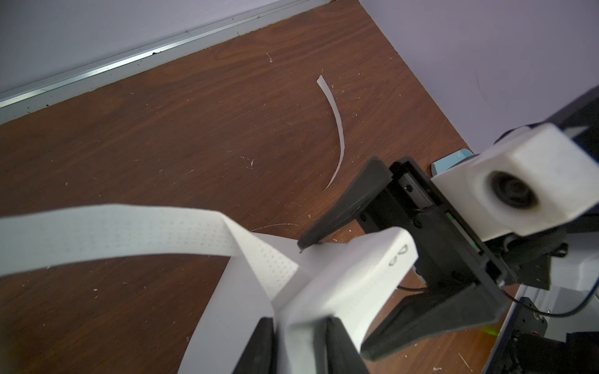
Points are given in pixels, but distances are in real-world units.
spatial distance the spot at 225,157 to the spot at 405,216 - 26.5cm.
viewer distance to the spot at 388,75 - 48.4cm.
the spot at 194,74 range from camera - 34.2cm.
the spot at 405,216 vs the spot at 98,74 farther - The spot at 98,74.
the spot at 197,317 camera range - 26.2cm.
